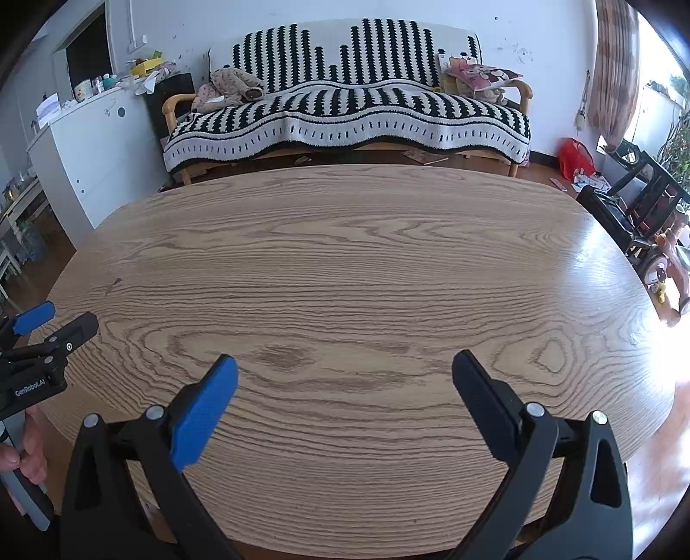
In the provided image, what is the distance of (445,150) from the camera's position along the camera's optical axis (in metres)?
0.91

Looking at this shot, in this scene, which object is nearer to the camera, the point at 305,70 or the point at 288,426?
the point at 288,426

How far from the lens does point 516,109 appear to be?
83.1cm

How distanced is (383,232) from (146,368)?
1.045 ft

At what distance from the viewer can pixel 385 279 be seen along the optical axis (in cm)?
27.4

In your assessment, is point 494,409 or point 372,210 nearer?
point 494,409

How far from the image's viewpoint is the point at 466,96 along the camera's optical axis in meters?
0.95

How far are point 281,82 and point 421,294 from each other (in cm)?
145.1

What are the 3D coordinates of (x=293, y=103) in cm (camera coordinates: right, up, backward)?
(-20.6, 70.3, -85.8)

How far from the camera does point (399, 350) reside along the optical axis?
0.722ft

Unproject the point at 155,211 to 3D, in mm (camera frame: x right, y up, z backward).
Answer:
(-389, 145, -426)

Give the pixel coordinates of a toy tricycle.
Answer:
(666, 263)

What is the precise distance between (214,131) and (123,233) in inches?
28.20

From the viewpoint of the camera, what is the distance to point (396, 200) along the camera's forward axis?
372 millimetres

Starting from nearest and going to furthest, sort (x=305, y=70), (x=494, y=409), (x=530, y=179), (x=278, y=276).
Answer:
(x=494, y=409) < (x=278, y=276) < (x=305, y=70) < (x=530, y=179)

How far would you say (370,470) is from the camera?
0.15 metres

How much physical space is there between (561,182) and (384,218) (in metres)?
1.97

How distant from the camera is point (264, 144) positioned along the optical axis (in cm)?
91.6
